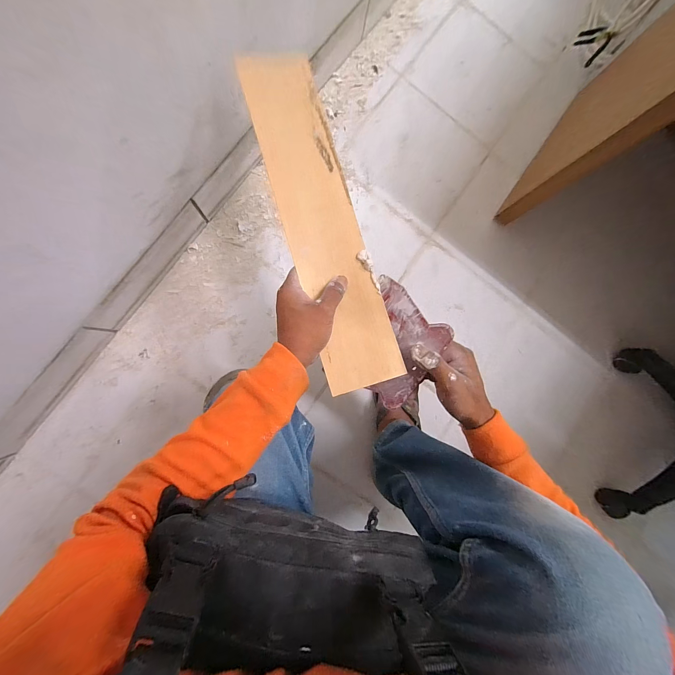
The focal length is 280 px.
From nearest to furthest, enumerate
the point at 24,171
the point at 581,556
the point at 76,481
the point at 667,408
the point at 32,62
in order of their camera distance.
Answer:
1. the point at 581,556
2. the point at 32,62
3. the point at 24,171
4. the point at 76,481
5. the point at 667,408

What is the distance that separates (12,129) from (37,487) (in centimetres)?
66.6

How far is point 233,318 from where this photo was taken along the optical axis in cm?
64.1

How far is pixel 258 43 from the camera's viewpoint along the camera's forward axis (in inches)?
17.16

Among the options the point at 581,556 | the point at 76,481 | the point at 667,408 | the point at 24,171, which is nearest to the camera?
the point at 581,556

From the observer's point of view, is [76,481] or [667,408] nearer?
[76,481]

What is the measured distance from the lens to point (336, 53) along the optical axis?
64.8 cm

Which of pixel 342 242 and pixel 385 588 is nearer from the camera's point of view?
pixel 385 588

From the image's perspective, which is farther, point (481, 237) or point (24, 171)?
point (481, 237)

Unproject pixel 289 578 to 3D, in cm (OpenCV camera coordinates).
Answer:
(-3.9, 19.5, 23.0)

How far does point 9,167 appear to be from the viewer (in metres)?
0.29

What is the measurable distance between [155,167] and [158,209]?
0.08 meters

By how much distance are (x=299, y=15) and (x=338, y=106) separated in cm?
22.5

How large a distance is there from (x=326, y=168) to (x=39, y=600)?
1.588 feet

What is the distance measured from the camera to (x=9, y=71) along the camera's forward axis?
246mm

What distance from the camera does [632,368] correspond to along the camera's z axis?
0.72 metres

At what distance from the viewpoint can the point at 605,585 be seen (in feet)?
0.62

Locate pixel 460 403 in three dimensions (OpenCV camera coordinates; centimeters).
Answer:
(14.3, 7.7, 33.0)

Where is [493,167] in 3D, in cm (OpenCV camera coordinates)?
(40.9, -44.6, 74.7)

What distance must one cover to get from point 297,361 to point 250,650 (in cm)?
23.3

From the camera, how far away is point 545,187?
571mm

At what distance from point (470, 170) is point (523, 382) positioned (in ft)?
1.87

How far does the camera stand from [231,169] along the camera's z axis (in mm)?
588
